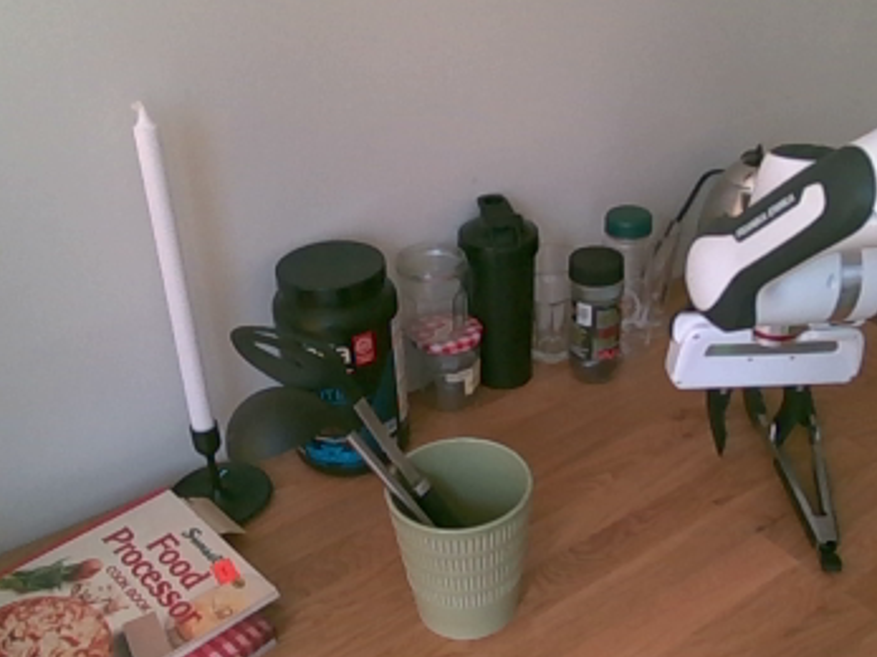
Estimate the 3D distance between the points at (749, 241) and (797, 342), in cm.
26.1
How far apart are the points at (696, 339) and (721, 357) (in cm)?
3.6
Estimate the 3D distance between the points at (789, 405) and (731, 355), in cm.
10.4
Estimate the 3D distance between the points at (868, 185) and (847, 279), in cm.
17.9
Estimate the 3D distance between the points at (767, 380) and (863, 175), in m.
0.388
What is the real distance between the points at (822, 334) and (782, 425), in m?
0.135
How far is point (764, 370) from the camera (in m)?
1.016
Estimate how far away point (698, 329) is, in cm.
98.4
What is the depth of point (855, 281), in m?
0.832
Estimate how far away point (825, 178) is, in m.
0.688
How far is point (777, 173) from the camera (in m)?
0.895
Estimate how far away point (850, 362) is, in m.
1.020
